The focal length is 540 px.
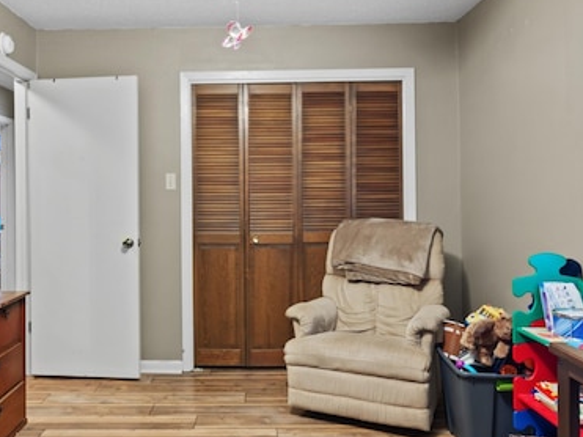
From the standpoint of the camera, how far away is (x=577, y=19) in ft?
8.15

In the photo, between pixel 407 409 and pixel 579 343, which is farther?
pixel 407 409

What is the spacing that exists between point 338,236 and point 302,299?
2.00ft

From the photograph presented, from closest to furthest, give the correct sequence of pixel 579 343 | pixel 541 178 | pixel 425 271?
1. pixel 579 343
2. pixel 541 178
3. pixel 425 271

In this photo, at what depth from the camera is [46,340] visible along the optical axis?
366cm

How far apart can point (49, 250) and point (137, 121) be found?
3.59 feet

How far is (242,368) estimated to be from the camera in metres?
3.94

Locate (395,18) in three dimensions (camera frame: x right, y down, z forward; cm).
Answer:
(71, -139, 373)

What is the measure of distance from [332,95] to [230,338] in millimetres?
1910

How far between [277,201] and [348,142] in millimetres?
666

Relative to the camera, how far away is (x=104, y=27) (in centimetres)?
367

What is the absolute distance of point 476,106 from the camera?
3610mm

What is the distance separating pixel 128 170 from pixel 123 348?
123 cm

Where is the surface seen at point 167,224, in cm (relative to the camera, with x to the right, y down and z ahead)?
(-90, 4, 379)

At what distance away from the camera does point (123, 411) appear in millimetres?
3139

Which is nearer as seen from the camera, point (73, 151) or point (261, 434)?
point (261, 434)

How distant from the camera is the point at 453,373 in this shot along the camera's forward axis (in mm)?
2783

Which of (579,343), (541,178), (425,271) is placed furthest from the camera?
(425,271)

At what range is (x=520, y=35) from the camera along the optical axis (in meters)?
2.99

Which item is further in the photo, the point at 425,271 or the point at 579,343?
the point at 425,271

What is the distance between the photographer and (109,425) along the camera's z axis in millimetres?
2932

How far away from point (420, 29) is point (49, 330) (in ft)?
11.1

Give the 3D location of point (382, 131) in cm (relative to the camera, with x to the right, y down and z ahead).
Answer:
(65, -63, 393)
